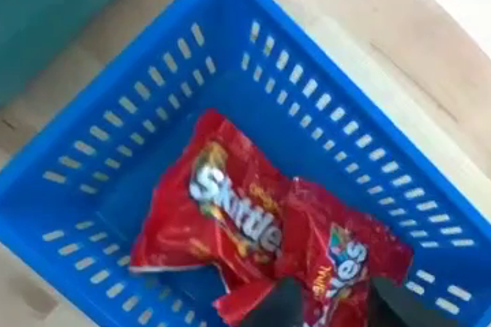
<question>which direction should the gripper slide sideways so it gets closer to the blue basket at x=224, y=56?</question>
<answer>left</answer>
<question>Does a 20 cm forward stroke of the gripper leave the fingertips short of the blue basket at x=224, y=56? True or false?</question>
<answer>false</answer>
